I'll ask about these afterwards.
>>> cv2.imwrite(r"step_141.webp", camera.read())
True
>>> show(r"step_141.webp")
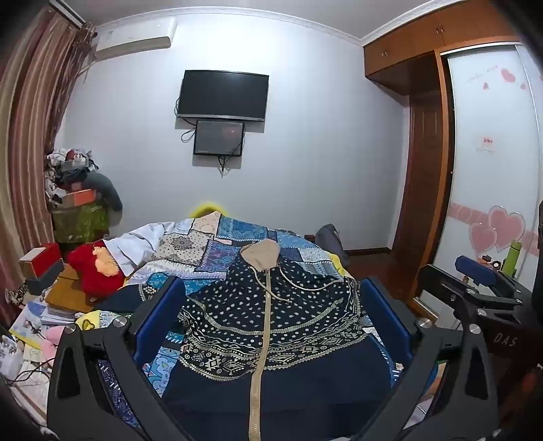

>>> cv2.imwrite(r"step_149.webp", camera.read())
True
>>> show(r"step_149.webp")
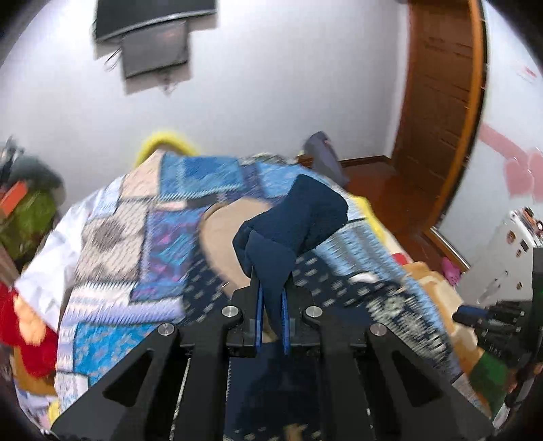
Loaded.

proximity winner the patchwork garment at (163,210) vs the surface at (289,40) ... the patchwork garment at (163,210)
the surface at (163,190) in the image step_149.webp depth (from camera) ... 1.8 ft
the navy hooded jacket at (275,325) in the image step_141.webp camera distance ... 1.5 ft
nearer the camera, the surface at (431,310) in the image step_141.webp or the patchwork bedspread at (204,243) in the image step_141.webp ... the patchwork bedspread at (204,243) in the image step_141.webp
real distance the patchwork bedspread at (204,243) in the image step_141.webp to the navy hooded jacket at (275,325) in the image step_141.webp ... 1.9 ft
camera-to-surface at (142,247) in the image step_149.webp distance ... 1.4 ft
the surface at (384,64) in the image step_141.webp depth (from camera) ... 4.7 ft
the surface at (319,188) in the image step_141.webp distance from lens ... 6.5 ft
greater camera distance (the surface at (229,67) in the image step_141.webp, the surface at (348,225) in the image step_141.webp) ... the surface at (348,225) in the image step_141.webp
